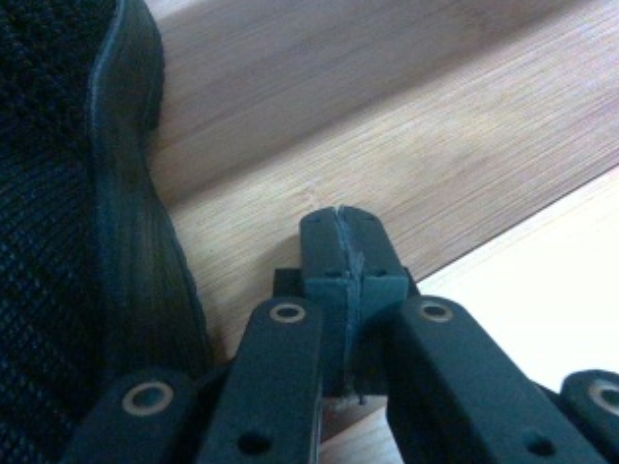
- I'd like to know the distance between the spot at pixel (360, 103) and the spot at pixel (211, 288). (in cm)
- They're about 7.8 cm apart.
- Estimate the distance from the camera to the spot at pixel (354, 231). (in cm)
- I'd estimate 9.0 cm.
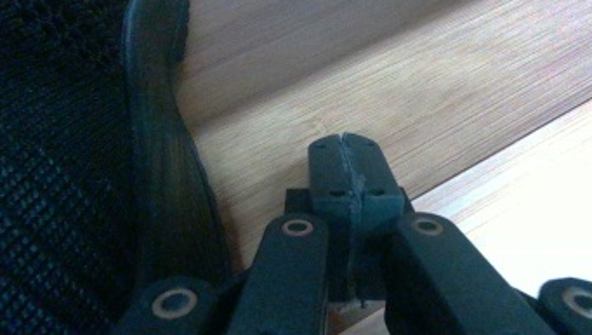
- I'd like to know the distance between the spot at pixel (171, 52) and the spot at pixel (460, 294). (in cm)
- They're about 13.1 cm apart.
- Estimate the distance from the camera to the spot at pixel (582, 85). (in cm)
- I'd estimate 11.9 cm.
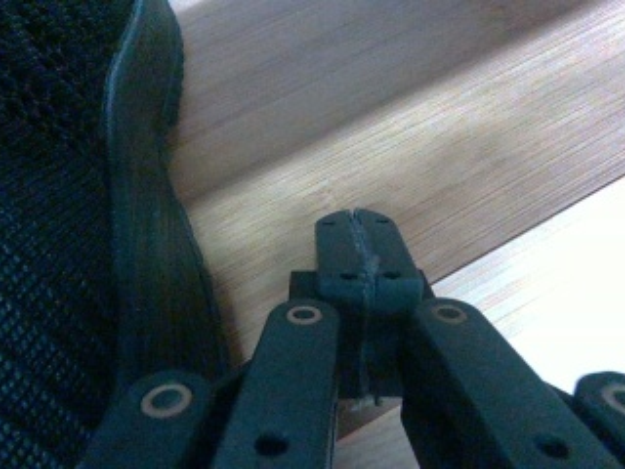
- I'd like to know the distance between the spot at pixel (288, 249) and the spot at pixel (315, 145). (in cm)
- They're about 3.8 cm apart.
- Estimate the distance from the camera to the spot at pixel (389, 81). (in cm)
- I'd estimate 14.5 cm.
